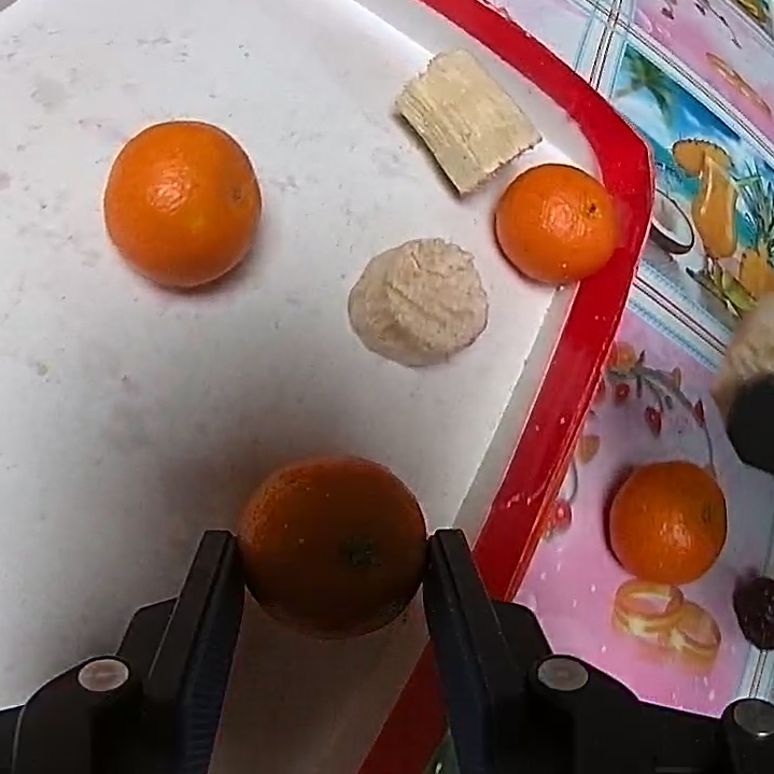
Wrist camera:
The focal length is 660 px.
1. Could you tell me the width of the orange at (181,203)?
3.3 cm
